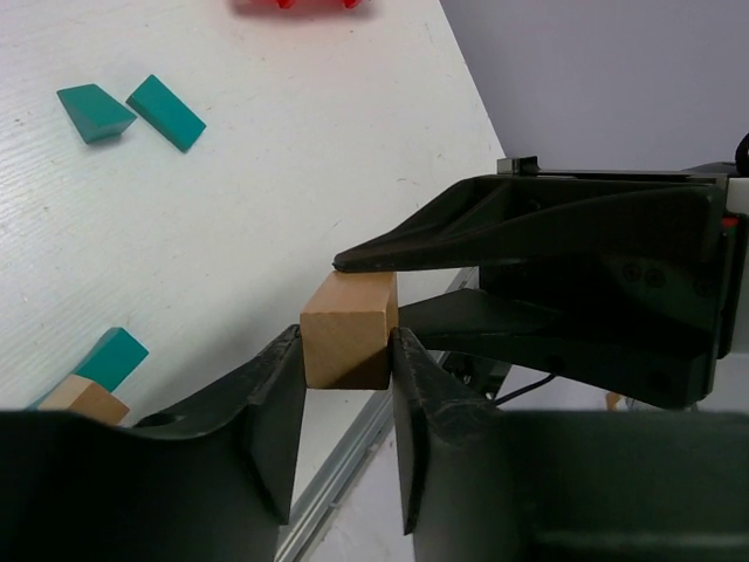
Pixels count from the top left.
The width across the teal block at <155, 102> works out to 0.027 metres.
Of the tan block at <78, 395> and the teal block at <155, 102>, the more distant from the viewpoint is the teal block.
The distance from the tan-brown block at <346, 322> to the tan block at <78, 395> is 0.170 metres.
